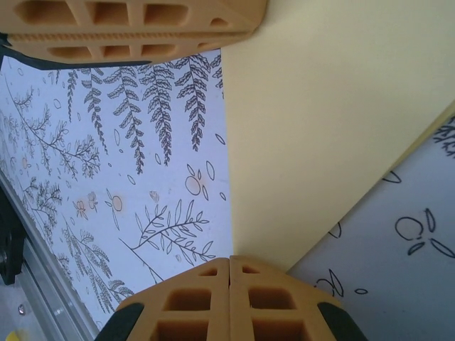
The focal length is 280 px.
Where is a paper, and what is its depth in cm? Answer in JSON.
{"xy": [337, 83], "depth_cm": 6.8}
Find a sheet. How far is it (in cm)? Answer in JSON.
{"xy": [384, 261], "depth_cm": 6.8}
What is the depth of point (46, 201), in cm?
20.2
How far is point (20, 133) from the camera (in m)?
0.222
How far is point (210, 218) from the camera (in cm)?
10.2
